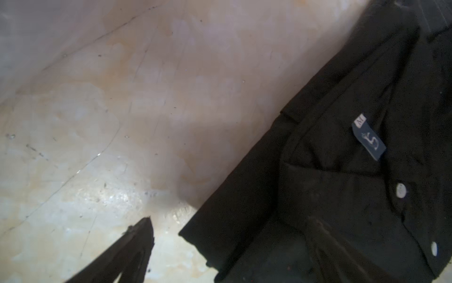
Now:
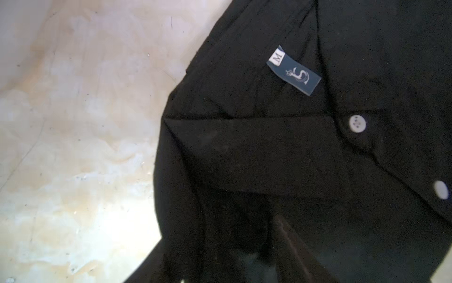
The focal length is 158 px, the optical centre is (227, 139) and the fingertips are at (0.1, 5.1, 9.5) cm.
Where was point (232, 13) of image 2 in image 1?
[335, 68]
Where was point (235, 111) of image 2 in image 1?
[324, 162]
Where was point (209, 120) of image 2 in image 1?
[312, 169]
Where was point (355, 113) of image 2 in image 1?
[400, 182]
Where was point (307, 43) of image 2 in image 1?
[380, 112]
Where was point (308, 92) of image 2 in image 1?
[376, 158]
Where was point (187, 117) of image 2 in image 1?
[297, 163]
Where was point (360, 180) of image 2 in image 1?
[392, 233]
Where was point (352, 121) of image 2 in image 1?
[398, 188]
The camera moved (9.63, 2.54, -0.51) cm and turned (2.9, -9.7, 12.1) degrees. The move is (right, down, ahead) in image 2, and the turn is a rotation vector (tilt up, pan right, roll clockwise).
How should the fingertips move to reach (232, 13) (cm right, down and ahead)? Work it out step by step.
In image 1: (335, 68)
Lens distortion: small
Without the rotation = (335, 68) rotated by (-2.9, 9.7, -12.1) degrees = (356, 43)
Disparity in x = 356 - 232 = 124 px
Pixels from centre = 356 - 227 = 129 px
Depth = (focal length * move right - pixels from centre * move ahead) / disparity = (158 * 9.63 - 129 * (-0.51)) / 124 = (1521.54 - (-65.79)) / 124 = 1587.33 / 124 = 12.8 cm
Right of the camera ≈ 0.4 cm
Down from the camera ≈ -9.5 cm
From the fingertips = (right, down, depth) - fingertips = (0.4, -9.5, 12.8) - (0.1, 5.1, 9.5) = (0.3, -14.6, 3.3) cm
Between the fingers? no
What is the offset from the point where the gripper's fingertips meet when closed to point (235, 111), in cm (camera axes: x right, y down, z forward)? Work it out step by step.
In image 1: (324, 162)
Lens distortion: small
Without the rotation = (324, 162) rotated by (-2.9, 9.7, -12.1) degrees = (370, 147)
Disparity in x = 370 - 235 = 135 px
Pixels from centre = 370 - 227 = 143 px
Depth = (focal length * move right - pixels from centre * move ahead) / disparity = (158 * 9.63 - 143 * (-0.51)) / 135 = (1521.54 - (-72.93)) / 135 = 1594.47 / 135 = 11.8 cm
Right of the camera ≈ 0.6 cm
Down from the camera ≈ -1.9 cm
From the fingertips = (right, down, depth) - fingertips = (0.6, -1.9, 11.8) - (0.1, 5.1, 9.5) = (0.5, -7.0, 2.3) cm
Between the fingers? no
